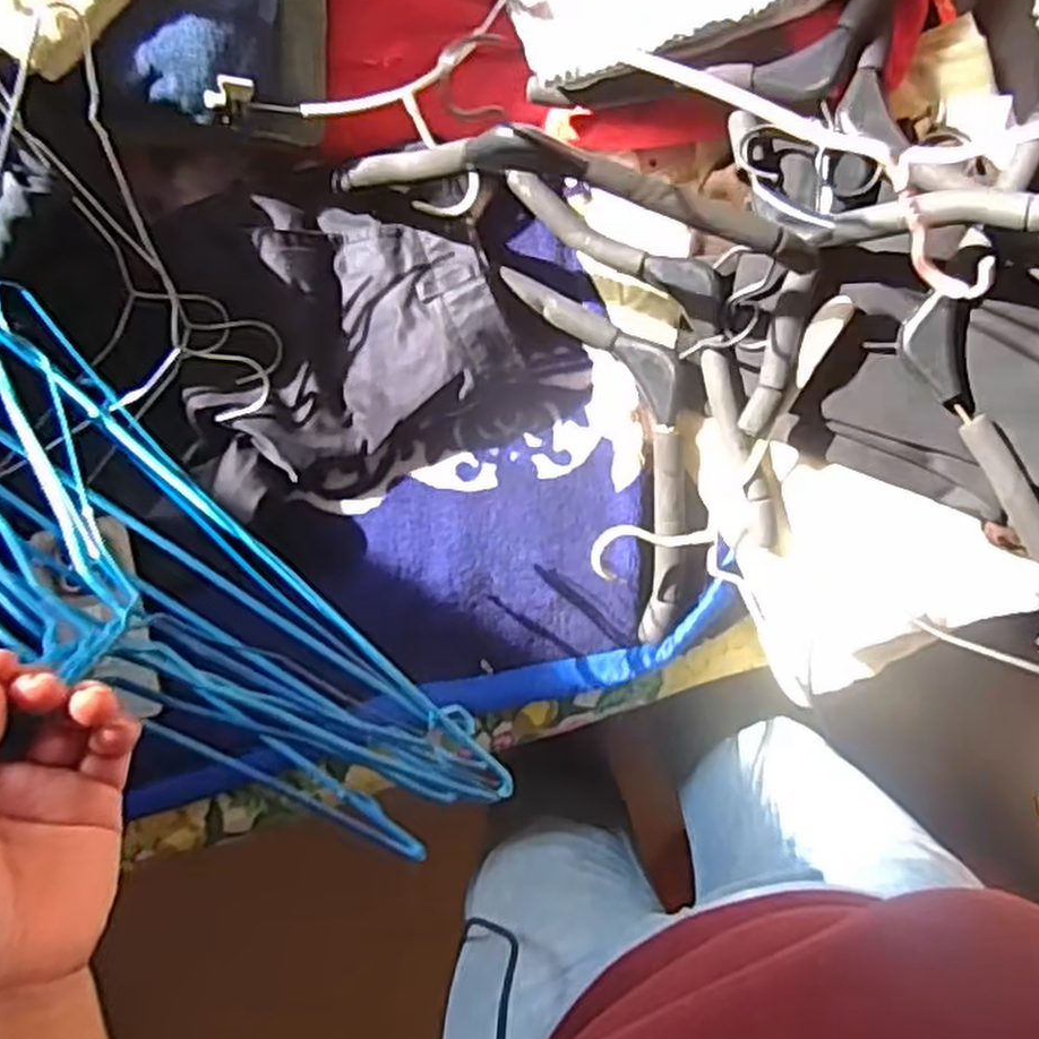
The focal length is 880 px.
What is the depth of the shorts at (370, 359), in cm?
71.3
